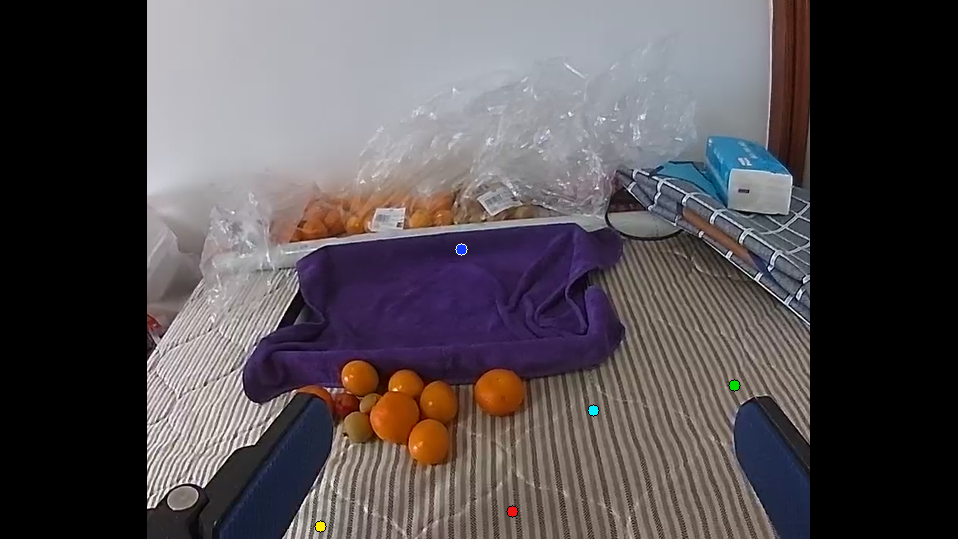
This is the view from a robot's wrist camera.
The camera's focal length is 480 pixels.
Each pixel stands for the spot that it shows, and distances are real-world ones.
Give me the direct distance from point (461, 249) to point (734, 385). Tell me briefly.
Straight-line distance, point (461, 249) to point (734, 385): 35.1 centimeters.
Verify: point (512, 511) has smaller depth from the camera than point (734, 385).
yep
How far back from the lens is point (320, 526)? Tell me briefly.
By my estimate, point (320, 526) is 31.2 centimeters from the camera.
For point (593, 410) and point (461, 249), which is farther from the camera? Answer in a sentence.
Measured from the camera, the farther of point (593, 410) and point (461, 249) is point (461, 249).
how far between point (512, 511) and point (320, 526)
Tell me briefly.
distance from point (512, 511) to point (320, 526) is roughly 14.8 centimeters
